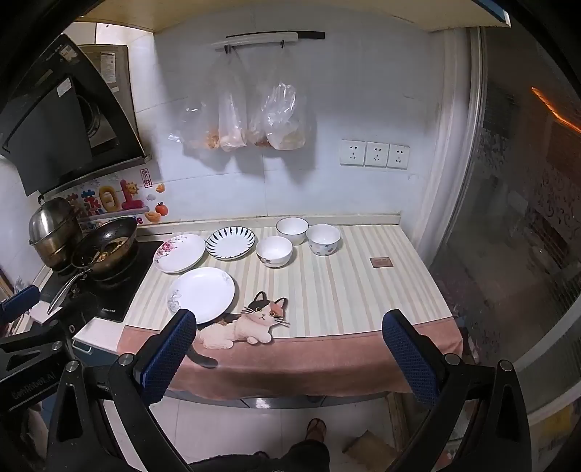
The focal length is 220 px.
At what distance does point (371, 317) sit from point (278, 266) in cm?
33.8

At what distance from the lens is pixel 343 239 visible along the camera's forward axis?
859mm

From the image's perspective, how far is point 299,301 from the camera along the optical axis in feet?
2.094

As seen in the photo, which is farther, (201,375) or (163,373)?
(201,375)

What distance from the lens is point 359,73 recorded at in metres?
0.545

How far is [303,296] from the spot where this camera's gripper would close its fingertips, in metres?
0.535

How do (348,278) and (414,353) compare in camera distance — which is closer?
(414,353)

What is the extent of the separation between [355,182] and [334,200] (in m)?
0.111

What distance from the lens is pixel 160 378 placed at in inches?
2.97

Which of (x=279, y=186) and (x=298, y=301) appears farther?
(x=279, y=186)

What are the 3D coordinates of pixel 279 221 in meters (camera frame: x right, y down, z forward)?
(-0.037, -0.093, 0.842)

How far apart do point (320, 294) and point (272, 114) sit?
533mm

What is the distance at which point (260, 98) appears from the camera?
56.0 centimetres

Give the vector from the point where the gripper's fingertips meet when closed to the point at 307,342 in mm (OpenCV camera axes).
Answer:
(46, 207, 404)

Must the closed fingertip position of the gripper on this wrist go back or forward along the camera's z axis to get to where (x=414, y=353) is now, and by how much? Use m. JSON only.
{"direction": "back", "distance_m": 0.051}

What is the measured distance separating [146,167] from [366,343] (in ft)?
3.241

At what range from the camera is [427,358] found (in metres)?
0.070

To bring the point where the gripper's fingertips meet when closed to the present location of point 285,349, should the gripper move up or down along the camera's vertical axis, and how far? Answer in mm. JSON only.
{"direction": "down", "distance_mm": 220}

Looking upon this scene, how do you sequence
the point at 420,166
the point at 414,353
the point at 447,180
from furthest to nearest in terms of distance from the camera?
the point at 420,166, the point at 447,180, the point at 414,353

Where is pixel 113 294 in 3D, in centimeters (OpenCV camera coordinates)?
(-65.0, 17.7, 63.2)

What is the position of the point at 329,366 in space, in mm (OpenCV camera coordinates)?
(98, 288, 478)

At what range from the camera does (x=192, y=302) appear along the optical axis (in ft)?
2.062

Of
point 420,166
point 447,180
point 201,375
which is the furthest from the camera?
point 420,166

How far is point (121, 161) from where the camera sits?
618mm

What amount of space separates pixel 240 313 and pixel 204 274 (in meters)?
0.204

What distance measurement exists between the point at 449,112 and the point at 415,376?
2.754ft

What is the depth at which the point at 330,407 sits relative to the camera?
39.82 inches
